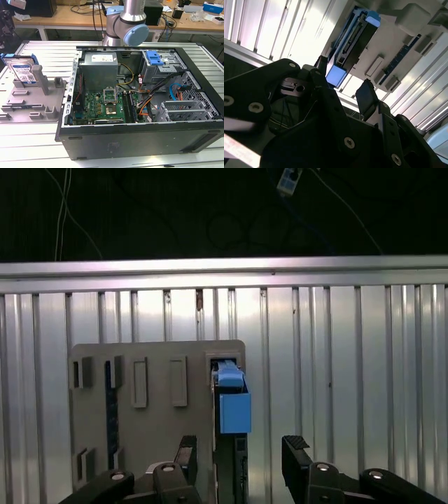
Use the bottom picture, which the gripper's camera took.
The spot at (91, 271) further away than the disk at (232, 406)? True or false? True
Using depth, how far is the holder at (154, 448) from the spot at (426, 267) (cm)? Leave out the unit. 41.1
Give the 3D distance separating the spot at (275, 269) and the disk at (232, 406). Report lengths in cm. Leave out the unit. 21.7
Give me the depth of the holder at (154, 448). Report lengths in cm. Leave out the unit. 33.4
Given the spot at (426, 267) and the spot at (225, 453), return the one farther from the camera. spot at (426, 267)
